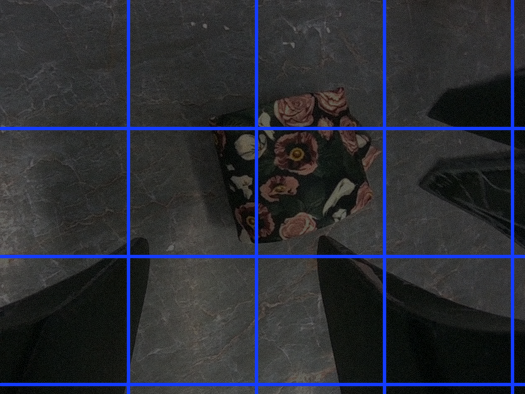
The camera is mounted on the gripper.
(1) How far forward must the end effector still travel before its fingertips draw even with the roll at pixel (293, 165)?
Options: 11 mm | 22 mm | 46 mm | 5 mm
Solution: 46 mm
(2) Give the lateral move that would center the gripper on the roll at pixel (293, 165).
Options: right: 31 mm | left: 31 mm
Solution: right: 31 mm
